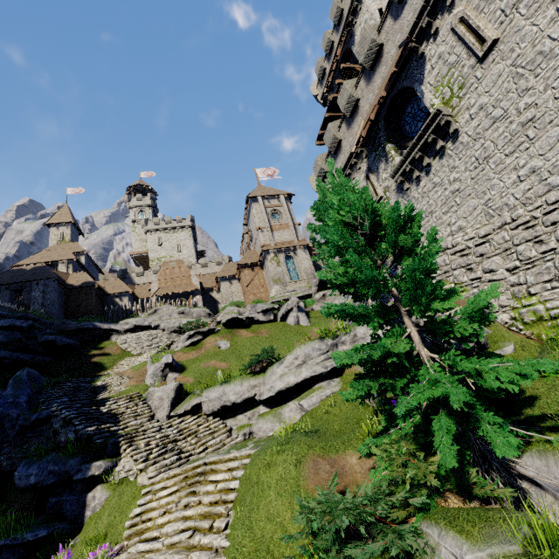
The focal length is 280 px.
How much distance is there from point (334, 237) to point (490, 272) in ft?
29.0

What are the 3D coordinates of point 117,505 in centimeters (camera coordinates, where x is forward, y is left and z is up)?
(947, 549, -765)

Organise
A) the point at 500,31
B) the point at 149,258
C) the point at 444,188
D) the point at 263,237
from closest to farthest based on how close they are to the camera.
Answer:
the point at 500,31
the point at 444,188
the point at 263,237
the point at 149,258

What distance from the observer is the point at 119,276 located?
52.7 m

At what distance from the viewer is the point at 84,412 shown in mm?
13398

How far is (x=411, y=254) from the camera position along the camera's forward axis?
6660 millimetres

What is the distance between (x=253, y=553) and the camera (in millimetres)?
5480

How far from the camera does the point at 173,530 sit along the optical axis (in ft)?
23.5

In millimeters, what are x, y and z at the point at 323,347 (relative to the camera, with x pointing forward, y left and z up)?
(11664, -1841, -2825)

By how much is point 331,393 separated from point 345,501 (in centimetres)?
564

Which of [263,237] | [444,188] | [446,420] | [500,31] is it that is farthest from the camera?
[263,237]

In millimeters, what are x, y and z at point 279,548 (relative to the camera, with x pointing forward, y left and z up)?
(5305, 8, -5114)

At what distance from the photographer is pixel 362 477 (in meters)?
6.19

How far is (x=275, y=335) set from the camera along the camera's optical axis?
2238 centimetres

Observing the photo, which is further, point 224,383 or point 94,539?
point 224,383

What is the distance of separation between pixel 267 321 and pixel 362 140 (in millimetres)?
15770

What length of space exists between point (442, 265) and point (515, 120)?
6239 millimetres

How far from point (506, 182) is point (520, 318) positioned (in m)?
5.33

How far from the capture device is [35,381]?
58.4 feet

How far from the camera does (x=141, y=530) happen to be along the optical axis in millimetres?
7594

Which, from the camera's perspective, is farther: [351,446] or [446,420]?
[351,446]

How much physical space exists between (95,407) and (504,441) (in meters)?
16.8

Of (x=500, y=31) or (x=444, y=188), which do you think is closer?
(x=500, y=31)
